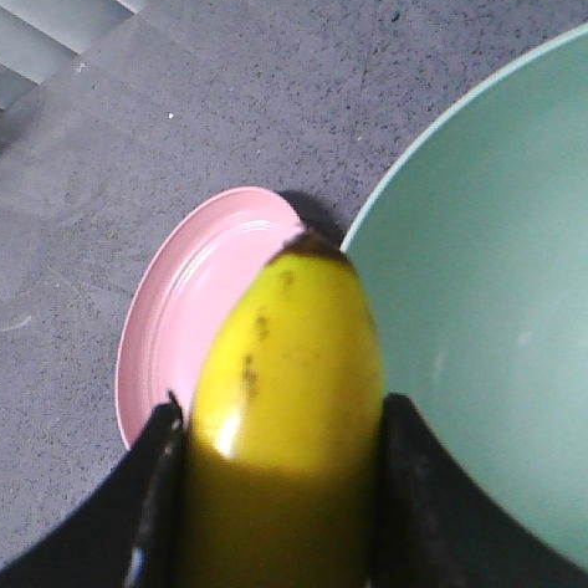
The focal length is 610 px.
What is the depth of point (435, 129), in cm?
21.3
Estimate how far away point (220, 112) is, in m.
0.539
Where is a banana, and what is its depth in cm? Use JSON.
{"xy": [281, 448], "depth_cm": 9.2}
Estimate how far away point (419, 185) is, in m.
0.224
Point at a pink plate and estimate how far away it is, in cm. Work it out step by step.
Location: (213, 255)
Edges: (118, 416), (262, 189)
Size in the image = √((262 − 118)² + (416 − 189)²) = 269 px
True size ≈ 18.7 cm
Depth = focal length × true size / size in the image = 610 × 18.7 / 269 = 42.4 cm
